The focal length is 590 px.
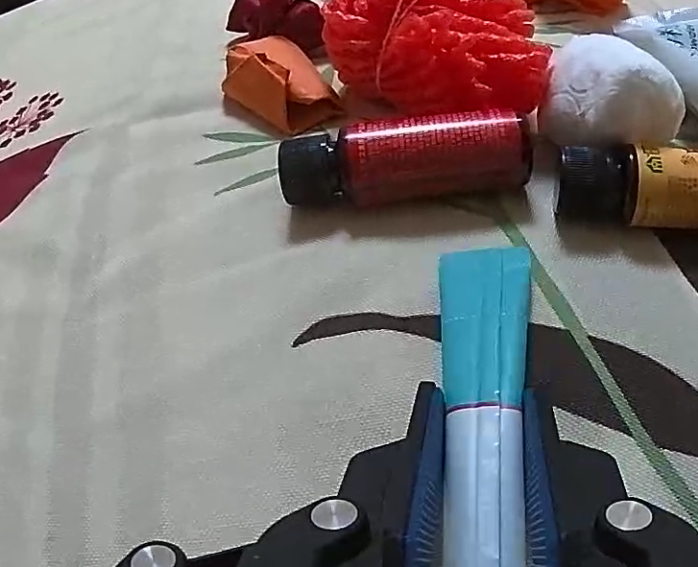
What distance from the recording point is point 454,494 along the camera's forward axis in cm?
10.5

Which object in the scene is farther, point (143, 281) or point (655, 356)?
point (143, 281)

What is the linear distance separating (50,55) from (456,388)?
0.308 meters

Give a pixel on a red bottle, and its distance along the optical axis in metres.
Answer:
[417, 156], 0.156 metres

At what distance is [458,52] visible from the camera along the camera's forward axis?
0.161 m

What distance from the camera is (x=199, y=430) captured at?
134mm

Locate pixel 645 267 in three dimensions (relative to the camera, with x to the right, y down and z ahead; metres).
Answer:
(0.079, -0.004, 0.144)

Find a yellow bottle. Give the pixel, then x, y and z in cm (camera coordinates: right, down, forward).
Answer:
(684, 184), at (8.7, -2.6, 13.5)

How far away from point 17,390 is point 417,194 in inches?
5.07

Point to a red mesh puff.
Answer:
(430, 35)

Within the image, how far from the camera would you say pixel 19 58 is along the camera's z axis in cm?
30.7

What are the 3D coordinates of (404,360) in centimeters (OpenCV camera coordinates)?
(1.3, 1.8, 13.8)

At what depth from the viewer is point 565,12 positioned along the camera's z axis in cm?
24.1

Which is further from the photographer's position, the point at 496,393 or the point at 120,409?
the point at 120,409

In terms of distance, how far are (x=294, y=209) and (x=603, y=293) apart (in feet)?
0.300

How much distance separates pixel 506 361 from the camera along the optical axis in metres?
0.121

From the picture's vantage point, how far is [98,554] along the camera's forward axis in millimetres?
117

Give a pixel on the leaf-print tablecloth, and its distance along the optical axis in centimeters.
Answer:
[52,358], 15.5 centimeters

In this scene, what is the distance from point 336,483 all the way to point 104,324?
0.082 metres

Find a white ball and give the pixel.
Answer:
(613,99)

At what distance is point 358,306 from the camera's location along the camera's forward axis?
15.0 cm

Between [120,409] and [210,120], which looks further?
[210,120]
